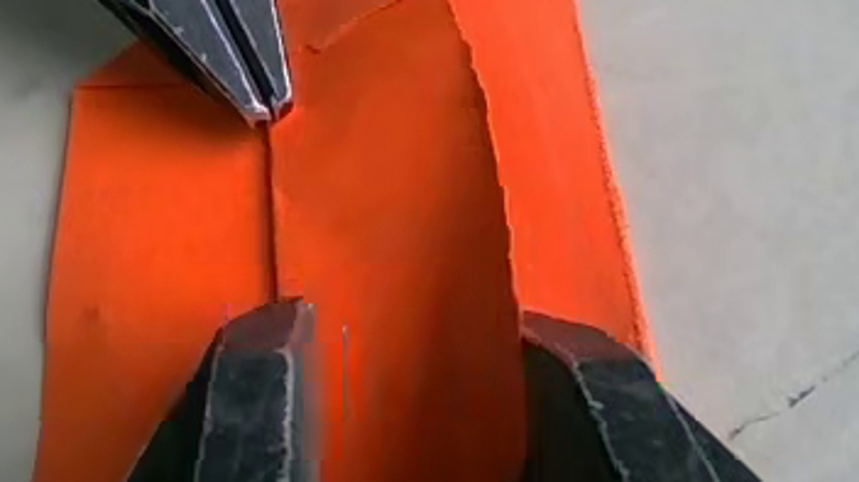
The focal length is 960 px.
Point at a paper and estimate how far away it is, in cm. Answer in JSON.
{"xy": [431, 194], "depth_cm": 11.6}
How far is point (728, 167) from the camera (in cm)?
11.8
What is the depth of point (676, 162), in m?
0.119
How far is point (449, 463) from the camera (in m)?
0.098
